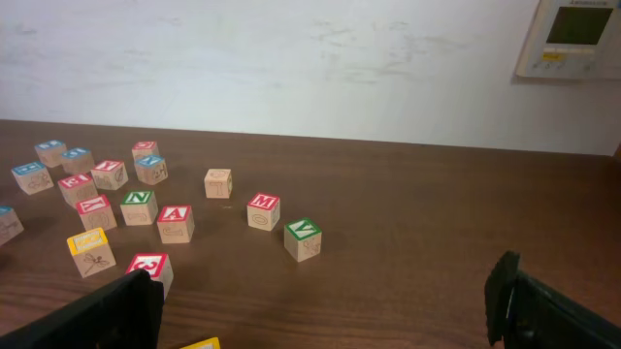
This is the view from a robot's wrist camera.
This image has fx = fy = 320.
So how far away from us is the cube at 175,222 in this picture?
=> 34.0 cm.
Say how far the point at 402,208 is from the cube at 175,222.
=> 28.8 cm.
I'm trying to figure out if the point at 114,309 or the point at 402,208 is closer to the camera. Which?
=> The point at 114,309.
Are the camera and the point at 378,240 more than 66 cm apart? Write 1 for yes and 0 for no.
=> 0
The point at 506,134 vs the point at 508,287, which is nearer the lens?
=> The point at 508,287.
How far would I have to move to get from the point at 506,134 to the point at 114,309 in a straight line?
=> 71.4 cm.
